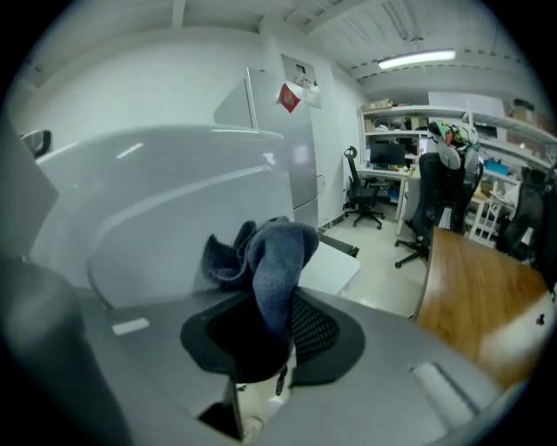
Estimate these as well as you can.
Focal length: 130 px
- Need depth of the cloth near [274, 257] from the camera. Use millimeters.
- 90 millimeters
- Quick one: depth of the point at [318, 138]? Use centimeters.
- 127.7 centimeters
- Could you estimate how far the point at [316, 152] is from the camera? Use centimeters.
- 131.1 centimeters
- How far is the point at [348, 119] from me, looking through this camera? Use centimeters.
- 178.0 centimeters
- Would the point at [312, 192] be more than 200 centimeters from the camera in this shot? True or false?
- false
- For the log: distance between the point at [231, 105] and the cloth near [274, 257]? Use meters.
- 0.947 meters
